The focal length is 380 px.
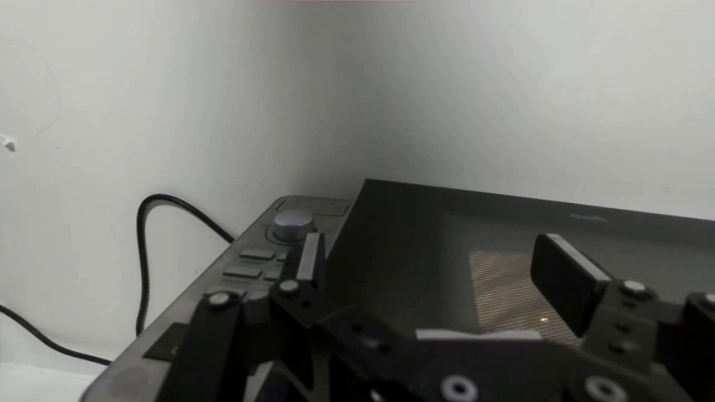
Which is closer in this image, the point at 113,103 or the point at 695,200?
the point at 695,200

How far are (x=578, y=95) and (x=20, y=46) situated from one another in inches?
20.15

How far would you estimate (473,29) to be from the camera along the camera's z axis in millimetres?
294

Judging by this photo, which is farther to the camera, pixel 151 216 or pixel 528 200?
pixel 151 216

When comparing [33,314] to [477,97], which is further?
[33,314]

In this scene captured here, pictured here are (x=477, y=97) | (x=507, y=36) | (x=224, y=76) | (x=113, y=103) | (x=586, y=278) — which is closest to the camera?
(x=586, y=278)

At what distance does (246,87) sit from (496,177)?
0.237m

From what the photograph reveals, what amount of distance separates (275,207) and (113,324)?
0.340m

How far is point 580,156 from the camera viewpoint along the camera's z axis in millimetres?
315

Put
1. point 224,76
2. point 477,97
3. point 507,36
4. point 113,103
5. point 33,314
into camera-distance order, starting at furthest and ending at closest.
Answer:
point 33,314
point 113,103
point 224,76
point 477,97
point 507,36

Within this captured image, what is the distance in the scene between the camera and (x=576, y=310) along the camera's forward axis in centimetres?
13.0

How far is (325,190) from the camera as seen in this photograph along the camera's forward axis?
1.214ft

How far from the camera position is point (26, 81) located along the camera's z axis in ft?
1.275

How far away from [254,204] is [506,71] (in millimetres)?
260

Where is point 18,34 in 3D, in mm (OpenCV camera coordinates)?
(-323, -161, 371)

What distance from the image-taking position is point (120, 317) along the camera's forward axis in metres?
0.495

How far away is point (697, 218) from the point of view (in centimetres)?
31.6

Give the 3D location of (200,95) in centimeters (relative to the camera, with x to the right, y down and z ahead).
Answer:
(-14.1, -9.8, 35.7)

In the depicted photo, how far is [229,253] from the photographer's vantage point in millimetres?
260

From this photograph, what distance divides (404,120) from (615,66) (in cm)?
16.2

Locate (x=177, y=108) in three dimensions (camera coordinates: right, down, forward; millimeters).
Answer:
(-167, -89, 367)

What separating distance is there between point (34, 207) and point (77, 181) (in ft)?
0.262

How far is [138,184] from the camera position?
1.344ft
